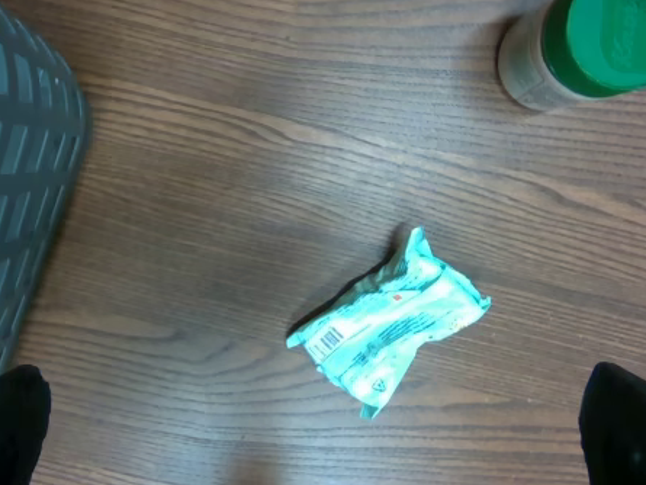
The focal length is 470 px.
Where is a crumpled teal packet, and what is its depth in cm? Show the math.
Pixel: (391, 325)
Endpoints: (326, 378), (447, 264)
Apparent size = √((447 - 326)² + (378 - 264)²) = 166 px
True size ≈ 11.3 cm
Depth = focal length × true size / apparent size = 470 × 11.3 / 166 = 32.0 cm
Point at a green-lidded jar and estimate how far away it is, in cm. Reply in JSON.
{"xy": [604, 37], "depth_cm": 23.8}
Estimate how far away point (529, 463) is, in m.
0.358
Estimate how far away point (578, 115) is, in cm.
32.6
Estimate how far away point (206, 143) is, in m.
0.325
